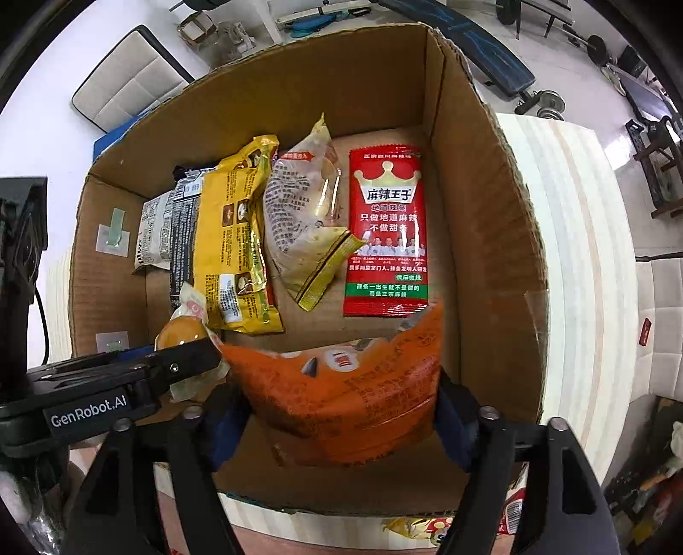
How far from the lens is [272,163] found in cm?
17.8

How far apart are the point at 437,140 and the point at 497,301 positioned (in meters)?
0.119

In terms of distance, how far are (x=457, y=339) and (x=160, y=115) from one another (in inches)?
10.70

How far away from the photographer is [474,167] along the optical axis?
113 mm

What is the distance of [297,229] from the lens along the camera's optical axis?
13.6 cm

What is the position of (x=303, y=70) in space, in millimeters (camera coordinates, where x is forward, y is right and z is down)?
(118, -23, -132)

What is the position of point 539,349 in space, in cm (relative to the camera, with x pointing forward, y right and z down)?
(8.1, 8.0, 2.5)

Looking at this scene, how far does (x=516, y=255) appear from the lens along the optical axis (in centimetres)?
9.3

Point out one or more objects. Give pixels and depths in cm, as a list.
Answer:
- orange packet (350, 384): 7.8 cm
- box (477, 238): 13.2 cm

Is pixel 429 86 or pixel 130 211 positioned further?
pixel 130 211

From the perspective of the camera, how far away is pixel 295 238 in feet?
0.442

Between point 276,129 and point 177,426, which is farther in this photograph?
point 276,129

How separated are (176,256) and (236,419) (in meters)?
0.166

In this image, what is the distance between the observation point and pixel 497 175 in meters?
0.092

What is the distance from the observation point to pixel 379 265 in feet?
0.592

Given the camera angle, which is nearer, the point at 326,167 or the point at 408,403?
the point at 408,403

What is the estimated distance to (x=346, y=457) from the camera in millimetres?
78

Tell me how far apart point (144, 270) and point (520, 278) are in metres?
0.333
